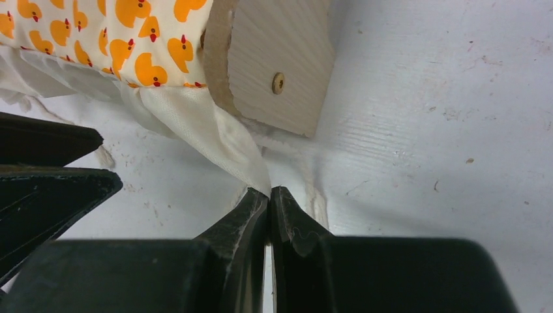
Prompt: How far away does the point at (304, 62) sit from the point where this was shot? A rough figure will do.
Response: 18 cm

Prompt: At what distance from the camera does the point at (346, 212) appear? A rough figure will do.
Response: 24 cm

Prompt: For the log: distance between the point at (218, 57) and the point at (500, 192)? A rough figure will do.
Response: 21 cm

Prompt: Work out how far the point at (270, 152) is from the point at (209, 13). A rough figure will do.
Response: 16 cm

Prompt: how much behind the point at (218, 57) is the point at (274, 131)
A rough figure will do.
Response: 15 cm

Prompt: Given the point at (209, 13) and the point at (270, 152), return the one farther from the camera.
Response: The point at (270, 152)

